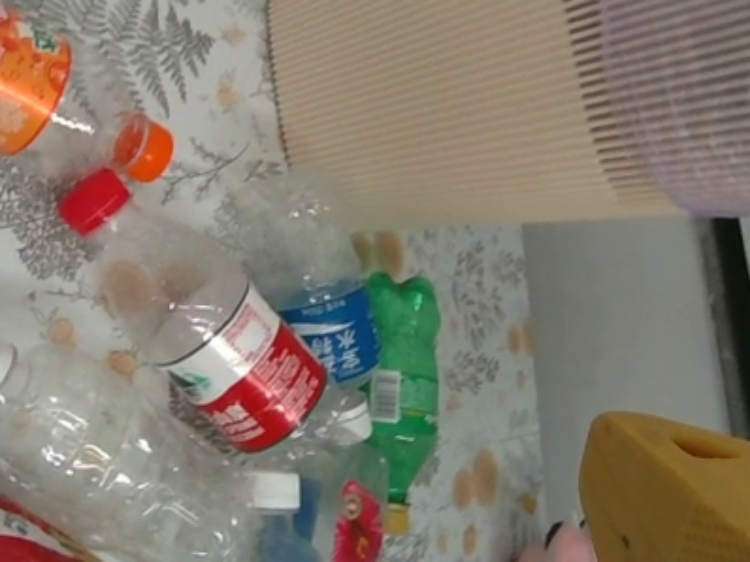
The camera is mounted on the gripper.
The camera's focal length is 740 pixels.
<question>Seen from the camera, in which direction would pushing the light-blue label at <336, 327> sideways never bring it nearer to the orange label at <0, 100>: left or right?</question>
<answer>right</answer>
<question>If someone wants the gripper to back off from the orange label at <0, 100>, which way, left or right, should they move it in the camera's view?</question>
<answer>right</answer>
